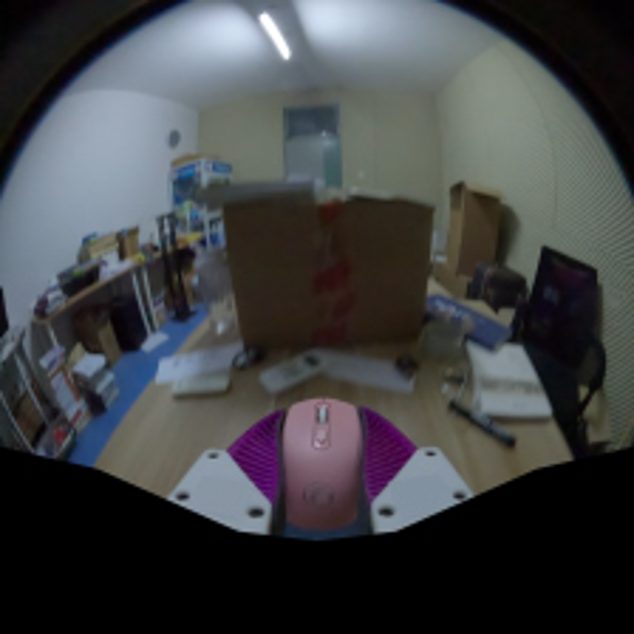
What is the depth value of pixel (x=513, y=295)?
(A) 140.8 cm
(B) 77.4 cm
(A) 140.8 cm
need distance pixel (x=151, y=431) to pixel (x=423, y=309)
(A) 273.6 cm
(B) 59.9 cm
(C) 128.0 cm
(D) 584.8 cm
(B) 59.9 cm
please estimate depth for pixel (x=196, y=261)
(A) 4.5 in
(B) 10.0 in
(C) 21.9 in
(C) 21.9 in
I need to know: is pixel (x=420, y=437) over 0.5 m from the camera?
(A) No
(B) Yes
(A) No
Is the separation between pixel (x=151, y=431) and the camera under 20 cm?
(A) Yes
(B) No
(B) No
